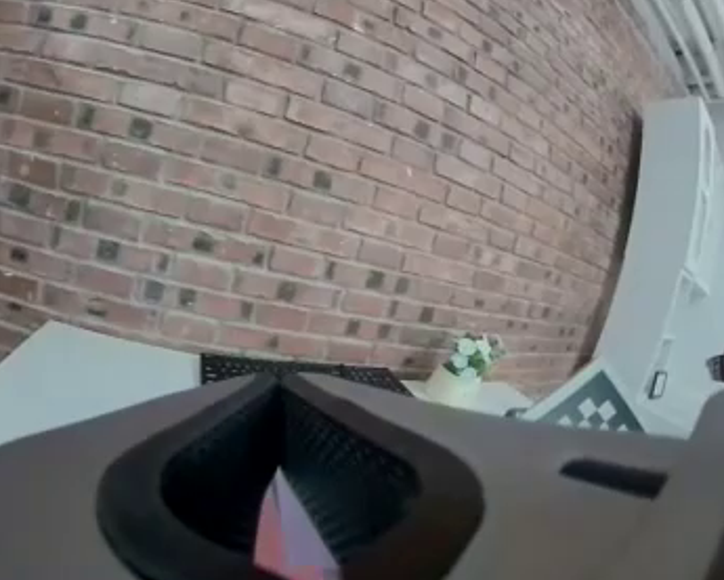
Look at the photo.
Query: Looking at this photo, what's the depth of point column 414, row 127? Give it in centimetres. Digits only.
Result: 65.5
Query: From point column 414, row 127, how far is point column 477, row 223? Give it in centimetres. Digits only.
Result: 30.6
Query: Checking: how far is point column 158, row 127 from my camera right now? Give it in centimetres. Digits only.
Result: 42.4
